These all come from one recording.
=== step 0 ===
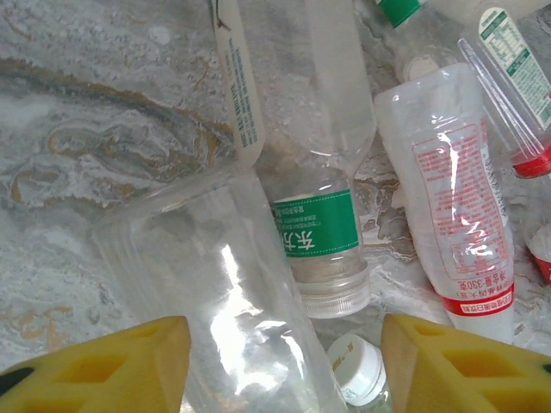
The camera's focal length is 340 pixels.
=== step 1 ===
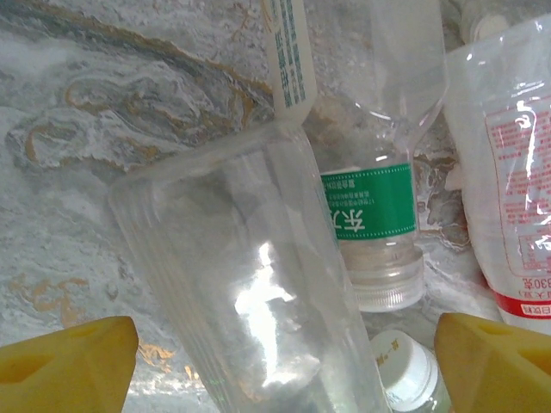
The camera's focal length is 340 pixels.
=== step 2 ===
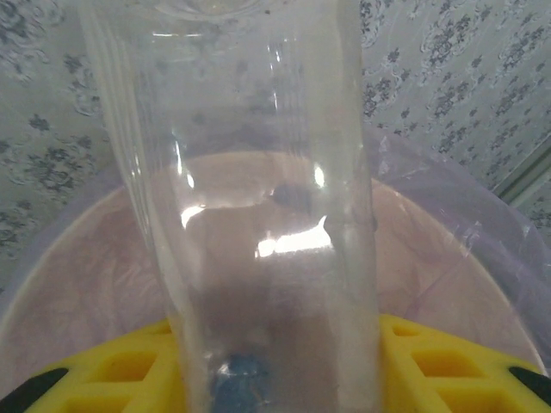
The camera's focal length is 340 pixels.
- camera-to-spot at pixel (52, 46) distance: 20.6 cm
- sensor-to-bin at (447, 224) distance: 21.8 cm
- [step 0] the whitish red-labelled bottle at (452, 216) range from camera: 18.4 cm
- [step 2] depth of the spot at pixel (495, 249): 20.0 cm
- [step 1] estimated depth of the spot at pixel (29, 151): 13.4 cm
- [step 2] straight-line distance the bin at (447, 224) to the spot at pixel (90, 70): 25.7 cm
